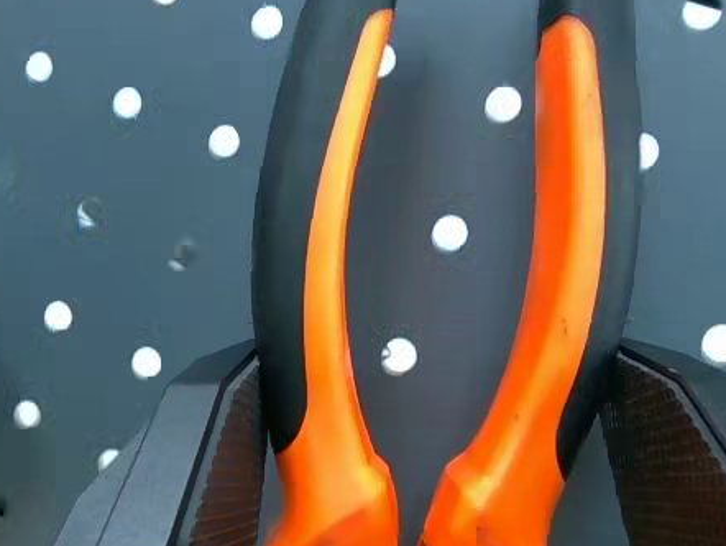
the spot at column 393, row 295 camera depth	12.0 centimetres.
viewer distance to the spot at column 595, row 360	8.5 centimetres.
viewer distance to the spot at column 130, row 134	13.5 centimetres.
depth reading for the spot at column 15, row 454	13.9 centimetres.
